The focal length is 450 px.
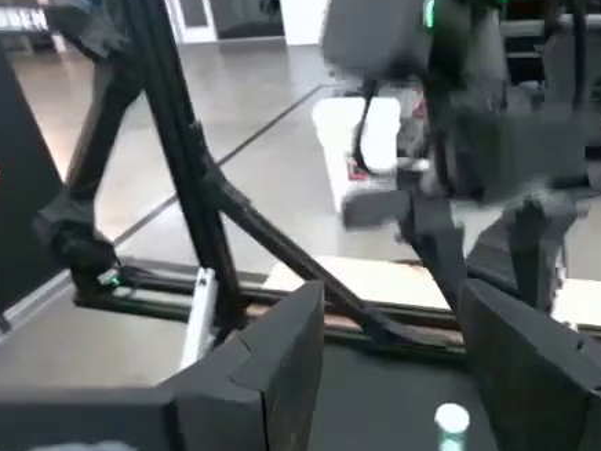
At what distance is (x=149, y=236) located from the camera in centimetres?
264.4

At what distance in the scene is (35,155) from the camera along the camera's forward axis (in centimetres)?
218.3

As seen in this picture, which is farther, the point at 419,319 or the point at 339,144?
the point at 339,144

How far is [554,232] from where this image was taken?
25.6 cm

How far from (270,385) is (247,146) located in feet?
11.914

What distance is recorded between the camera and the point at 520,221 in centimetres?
26.3

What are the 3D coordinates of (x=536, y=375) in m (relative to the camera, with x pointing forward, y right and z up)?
(0.067, 0.037, -0.024)

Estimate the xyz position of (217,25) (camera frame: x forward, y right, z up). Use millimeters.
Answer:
(5655, -1028, 2501)

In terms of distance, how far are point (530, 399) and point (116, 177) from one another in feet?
12.109

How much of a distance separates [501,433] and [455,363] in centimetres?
47.1

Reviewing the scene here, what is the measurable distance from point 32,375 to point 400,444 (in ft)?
5.729

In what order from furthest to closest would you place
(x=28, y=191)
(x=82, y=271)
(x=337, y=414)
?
(x=28, y=191)
(x=82, y=271)
(x=337, y=414)

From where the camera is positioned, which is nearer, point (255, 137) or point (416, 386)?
point (416, 386)

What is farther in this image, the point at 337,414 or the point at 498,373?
the point at 337,414

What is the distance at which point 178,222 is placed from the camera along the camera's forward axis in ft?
8.998

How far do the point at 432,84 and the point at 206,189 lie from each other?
1.049 ft

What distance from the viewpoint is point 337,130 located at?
7.373ft

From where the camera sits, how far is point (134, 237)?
8.752 ft

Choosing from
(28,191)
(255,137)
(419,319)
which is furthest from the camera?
(255,137)

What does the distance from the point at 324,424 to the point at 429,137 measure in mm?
346

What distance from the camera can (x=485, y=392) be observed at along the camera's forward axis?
3.44 inches

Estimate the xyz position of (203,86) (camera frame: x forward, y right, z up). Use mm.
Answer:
(5288, -1112, 1619)

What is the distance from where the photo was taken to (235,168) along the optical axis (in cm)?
326.1
